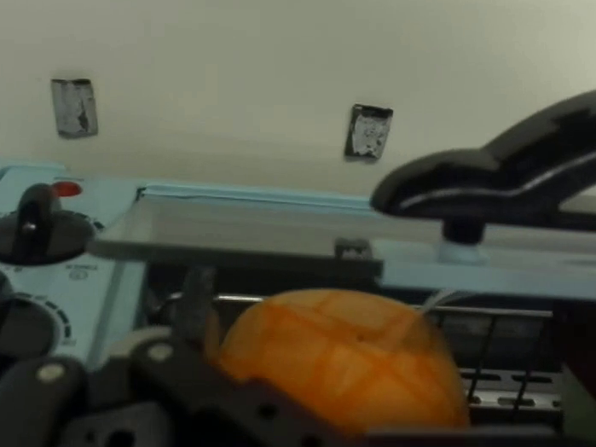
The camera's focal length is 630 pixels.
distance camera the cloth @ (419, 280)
I can't spot any cloth.
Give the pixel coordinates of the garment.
This photo doesn't show any garment.
